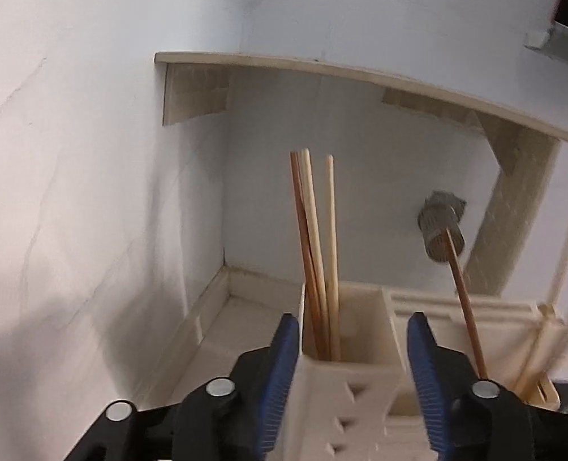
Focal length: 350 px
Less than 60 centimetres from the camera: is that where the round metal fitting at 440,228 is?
Yes.
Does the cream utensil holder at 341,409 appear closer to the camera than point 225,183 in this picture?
Yes.
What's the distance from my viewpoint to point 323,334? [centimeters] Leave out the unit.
22.7
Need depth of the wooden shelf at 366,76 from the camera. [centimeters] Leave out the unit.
18.0
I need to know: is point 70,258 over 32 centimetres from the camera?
No.
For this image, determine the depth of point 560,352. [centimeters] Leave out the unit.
19.7
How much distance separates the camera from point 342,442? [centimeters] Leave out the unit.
19.5
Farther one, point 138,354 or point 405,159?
point 405,159
